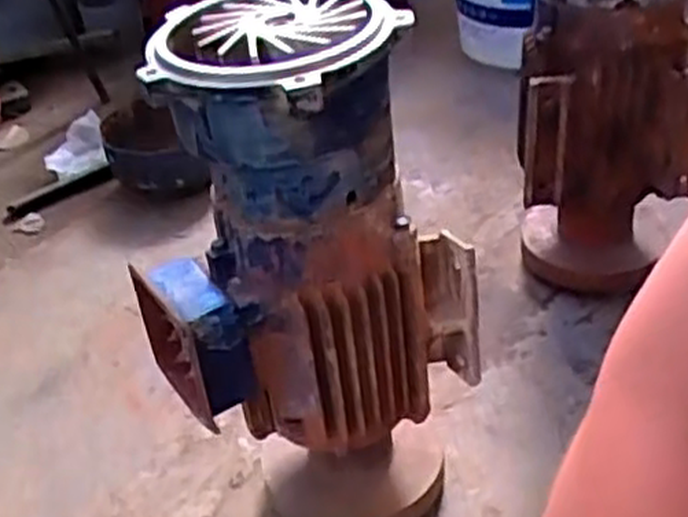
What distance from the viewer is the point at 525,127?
34.52 inches

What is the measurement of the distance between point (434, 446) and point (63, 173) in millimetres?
958

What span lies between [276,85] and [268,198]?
9.9 cm

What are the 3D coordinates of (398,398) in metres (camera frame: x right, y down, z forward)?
(0.043, 0.110, 0.716)

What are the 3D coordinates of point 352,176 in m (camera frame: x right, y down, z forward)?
(0.005, -0.054, 0.590)

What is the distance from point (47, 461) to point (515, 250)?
2.000 ft

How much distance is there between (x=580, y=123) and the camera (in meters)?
0.882

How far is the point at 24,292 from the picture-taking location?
3.964 feet

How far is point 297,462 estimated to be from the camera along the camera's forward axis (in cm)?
80.3

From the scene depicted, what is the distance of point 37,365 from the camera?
3.400 feet

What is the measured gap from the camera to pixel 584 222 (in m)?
0.977

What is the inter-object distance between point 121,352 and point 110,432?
128 millimetres

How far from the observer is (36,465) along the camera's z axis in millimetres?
893

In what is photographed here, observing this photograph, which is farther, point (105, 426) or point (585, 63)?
point (105, 426)

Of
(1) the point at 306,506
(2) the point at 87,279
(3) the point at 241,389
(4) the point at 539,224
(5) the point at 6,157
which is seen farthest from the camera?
(5) the point at 6,157

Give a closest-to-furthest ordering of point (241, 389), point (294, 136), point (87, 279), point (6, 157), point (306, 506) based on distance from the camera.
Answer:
point (294, 136)
point (241, 389)
point (306, 506)
point (87, 279)
point (6, 157)

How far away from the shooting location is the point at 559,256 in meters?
1.024

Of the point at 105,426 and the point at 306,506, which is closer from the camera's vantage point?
the point at 306,506

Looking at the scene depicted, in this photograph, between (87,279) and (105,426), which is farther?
(87,279)

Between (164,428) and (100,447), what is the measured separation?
0.067 metres

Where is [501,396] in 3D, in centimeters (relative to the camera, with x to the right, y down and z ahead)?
(15.8, 13.8, 91.1)

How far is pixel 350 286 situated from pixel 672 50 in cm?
41.9

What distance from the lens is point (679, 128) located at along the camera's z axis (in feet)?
2.896
